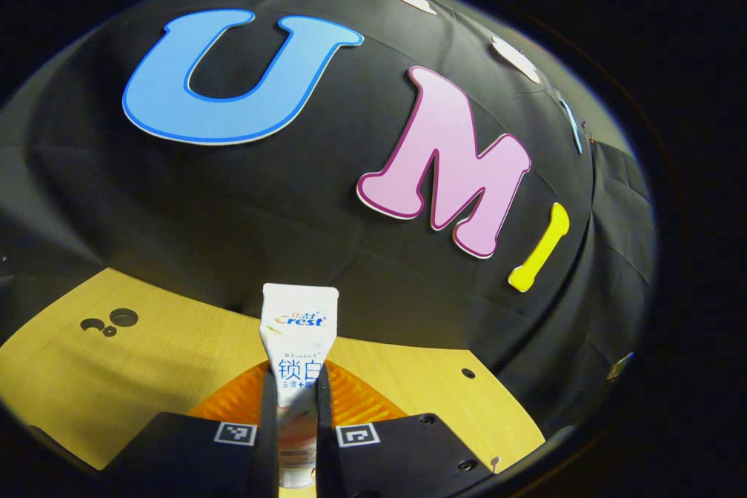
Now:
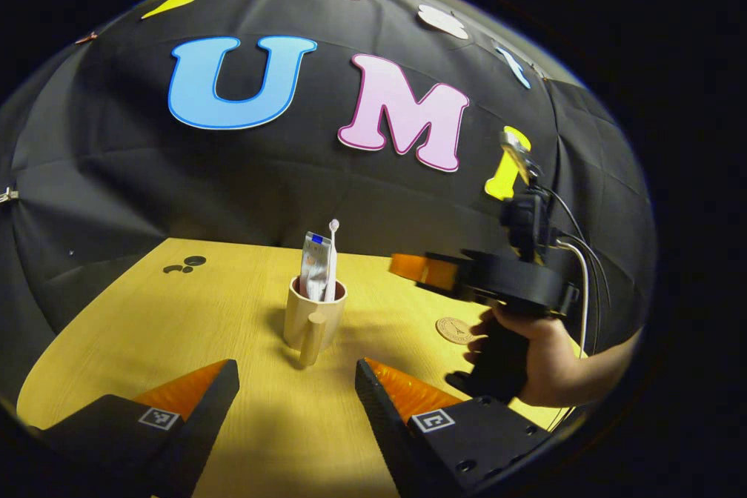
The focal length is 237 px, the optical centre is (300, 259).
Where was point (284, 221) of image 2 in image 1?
[250, 288]
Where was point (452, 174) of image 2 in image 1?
[483, 261]
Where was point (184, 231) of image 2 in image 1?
[127, 265]
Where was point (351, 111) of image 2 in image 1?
[388, 150]
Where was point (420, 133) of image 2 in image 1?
[468, 201]
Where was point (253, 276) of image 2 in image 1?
[187, 363]
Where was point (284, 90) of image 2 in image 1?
[294, 93]
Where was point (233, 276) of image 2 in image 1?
[161, 358]
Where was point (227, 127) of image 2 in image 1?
[191, 140]
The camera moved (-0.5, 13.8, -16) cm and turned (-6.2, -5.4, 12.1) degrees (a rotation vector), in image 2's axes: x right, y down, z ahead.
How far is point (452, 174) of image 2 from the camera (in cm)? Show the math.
In image 1: (483, 261)
Lens distortion: too large to triangulate
Estimated depth ≈ 49.8 cm
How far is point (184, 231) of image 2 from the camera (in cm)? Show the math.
In image 1: (127, 265)
Lens distortion: too large to triangulate
Estimated depth ≈ 59.8 cm
